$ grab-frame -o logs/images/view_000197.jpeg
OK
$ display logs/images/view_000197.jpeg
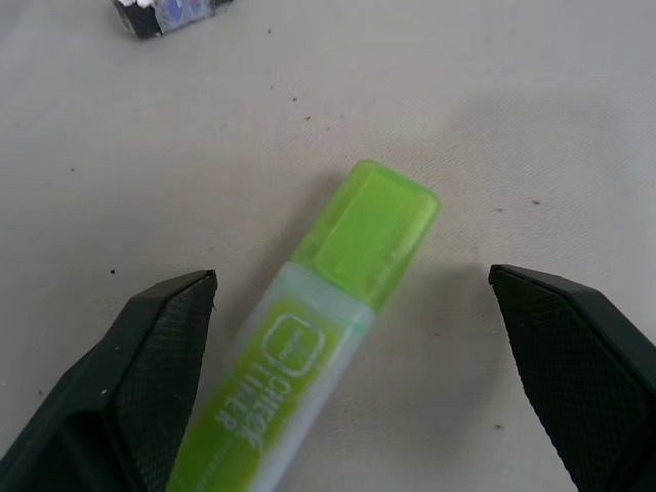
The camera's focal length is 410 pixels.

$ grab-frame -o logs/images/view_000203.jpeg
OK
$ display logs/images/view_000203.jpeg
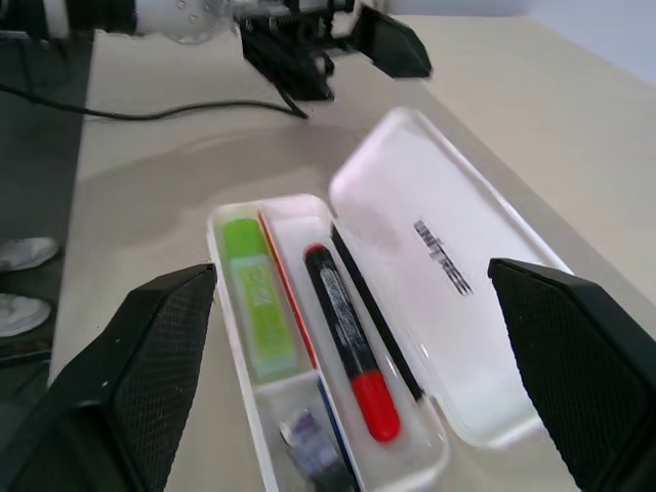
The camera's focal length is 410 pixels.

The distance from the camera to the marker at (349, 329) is 224 mm.
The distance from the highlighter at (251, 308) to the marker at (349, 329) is 58 mm.
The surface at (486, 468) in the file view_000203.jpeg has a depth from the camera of 198 mm.
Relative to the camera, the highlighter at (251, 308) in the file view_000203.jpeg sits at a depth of 234 mm.
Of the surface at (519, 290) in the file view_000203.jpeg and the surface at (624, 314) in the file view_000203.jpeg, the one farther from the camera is the surface at (519, 290) in the file view_000203.jpeg.
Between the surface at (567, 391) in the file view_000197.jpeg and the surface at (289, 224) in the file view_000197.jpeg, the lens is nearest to the surface at (567, 391) in the file view_000197.jpeg.
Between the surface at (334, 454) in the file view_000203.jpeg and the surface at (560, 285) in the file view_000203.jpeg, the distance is 144 mm.
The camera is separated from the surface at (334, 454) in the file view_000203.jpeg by 183 mm.
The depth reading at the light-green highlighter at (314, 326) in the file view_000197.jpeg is 86 mm.
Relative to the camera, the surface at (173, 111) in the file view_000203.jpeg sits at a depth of 386 mm.
